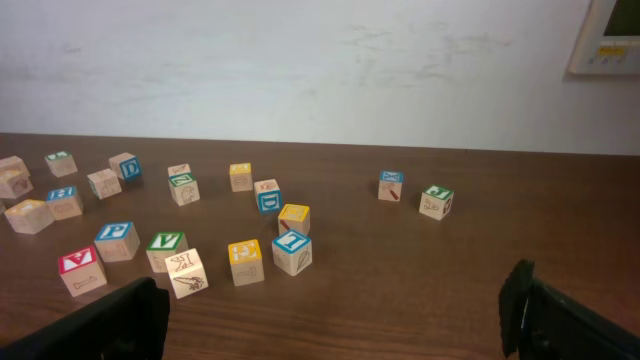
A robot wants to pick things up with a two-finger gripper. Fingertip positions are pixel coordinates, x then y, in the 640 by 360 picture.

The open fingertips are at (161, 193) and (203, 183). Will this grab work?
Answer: Yes

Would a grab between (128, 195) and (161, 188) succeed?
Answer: No

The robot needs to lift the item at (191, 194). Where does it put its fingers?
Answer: [[164, 193], [201, 183]]

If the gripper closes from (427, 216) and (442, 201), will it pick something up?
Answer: Yes

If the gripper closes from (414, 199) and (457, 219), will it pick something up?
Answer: Yes

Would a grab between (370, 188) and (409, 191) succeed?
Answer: Yes

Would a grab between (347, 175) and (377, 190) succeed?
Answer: No

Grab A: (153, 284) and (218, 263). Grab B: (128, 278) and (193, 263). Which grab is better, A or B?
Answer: A

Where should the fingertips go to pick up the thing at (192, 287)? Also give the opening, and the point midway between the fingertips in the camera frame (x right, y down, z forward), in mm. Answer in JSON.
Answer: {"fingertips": [[161, 290], [214, 269]], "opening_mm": 51, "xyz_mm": [-127, 100, 320]}

